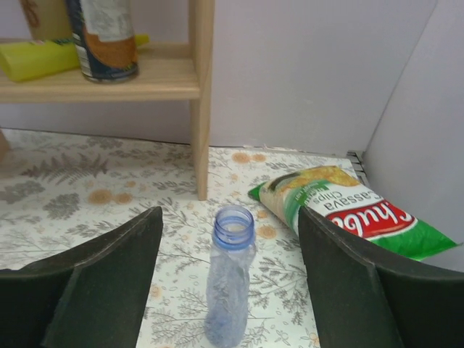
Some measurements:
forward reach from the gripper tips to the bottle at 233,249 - 0.012 meters
